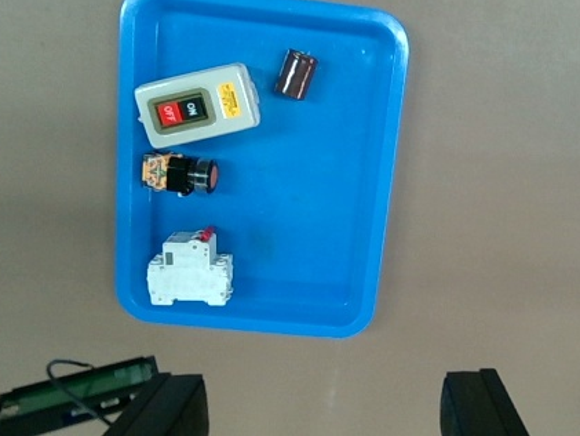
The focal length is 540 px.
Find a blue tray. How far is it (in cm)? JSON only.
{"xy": [296, 206], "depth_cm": 55.9}
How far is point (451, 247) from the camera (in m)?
0.580
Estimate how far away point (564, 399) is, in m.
0.638
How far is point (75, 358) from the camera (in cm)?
58.8
